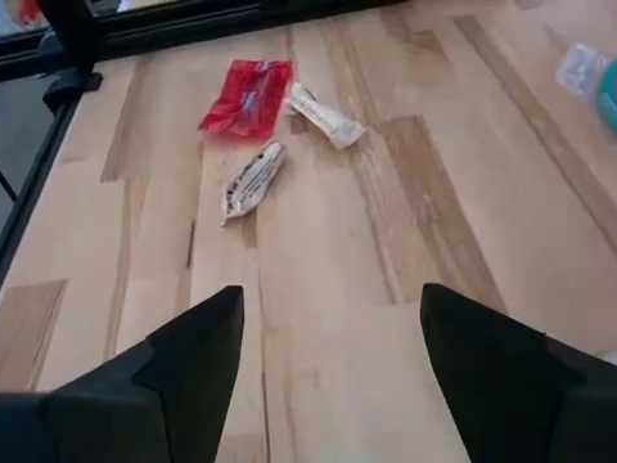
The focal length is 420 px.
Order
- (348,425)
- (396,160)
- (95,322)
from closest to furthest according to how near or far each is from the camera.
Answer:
(348,425) → (95,322) → (396,160)

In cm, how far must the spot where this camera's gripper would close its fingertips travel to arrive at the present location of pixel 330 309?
12.8

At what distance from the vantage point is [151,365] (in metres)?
0.063

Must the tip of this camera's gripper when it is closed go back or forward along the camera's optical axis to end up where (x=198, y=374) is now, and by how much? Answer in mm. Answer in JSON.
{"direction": "back", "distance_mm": 40}

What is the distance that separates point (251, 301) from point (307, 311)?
35 mm

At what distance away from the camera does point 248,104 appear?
0.356 m

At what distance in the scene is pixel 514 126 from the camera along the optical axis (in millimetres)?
307

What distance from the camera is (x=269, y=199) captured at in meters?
0.295

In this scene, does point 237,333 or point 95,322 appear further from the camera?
point 95,322

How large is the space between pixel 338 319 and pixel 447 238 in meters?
0.084

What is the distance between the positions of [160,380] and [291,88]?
0.347 metres

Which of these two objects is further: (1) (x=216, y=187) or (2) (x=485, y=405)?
(1) (x=216, y=187)

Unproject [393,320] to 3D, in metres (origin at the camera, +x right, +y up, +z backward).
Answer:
(0.046, -0.048, -0.226)

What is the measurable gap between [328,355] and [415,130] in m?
0.187

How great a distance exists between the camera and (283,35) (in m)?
0.438

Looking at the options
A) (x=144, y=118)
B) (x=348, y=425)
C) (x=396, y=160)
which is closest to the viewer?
(x=348, y=425)

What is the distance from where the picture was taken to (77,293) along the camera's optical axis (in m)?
0.266

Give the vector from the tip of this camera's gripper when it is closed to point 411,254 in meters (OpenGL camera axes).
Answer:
(0.055, 0.005, -0.142)

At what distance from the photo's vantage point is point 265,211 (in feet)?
0.947

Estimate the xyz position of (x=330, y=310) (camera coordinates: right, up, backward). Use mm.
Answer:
(12, -44, -235)

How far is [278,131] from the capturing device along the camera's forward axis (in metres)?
0.340

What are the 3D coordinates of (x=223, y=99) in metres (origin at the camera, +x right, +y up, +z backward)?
(-0.076, 0.116, -0.365)

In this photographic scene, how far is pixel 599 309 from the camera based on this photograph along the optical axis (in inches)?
8.42

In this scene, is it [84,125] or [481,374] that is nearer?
[481,374]

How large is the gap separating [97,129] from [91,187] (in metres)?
0.079

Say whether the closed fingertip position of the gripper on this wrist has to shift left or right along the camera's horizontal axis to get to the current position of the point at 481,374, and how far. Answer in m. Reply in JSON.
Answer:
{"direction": "right", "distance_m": 0.026}

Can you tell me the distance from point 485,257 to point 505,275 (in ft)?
0.049
